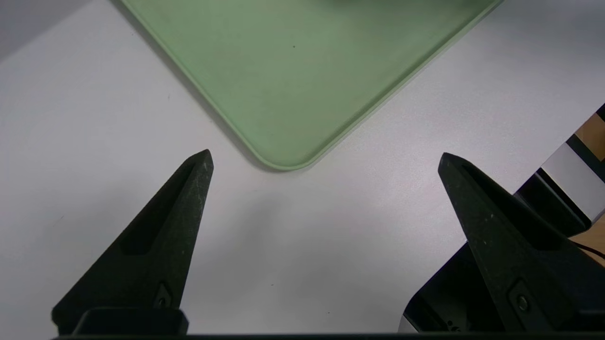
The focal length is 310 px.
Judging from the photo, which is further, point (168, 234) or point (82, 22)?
point (82, 22)

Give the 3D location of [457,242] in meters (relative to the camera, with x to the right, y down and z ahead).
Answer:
(0.136, 0.061, 0.265)

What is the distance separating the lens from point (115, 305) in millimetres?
63

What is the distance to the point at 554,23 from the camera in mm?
297

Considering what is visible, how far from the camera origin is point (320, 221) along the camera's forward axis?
255 millimetres

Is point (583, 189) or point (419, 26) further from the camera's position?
point (583, 189)

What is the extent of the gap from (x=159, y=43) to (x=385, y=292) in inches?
11.04

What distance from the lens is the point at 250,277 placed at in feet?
0.804

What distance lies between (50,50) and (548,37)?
0.453 metres

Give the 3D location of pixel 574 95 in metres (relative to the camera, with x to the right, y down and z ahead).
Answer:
(0.262, -0.074, 0.290)

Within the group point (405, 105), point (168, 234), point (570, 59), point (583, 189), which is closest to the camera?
point (168, 234)

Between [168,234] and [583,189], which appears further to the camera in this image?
[583,189]

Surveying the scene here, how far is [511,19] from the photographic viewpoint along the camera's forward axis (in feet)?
0.962

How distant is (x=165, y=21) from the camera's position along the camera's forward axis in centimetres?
25.9

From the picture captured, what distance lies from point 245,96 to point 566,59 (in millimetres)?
311

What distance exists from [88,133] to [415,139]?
0.276 meters

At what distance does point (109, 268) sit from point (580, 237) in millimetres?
534

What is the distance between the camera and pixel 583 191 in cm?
38.8

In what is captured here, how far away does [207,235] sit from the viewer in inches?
9.67

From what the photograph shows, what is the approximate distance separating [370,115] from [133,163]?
204 millimetres

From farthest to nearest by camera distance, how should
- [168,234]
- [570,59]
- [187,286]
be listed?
[570,59], [187,286], [168,234]

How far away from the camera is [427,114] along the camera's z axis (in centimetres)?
27.4

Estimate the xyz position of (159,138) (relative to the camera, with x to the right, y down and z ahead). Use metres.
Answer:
(-0.117, -0.028, 0.250)
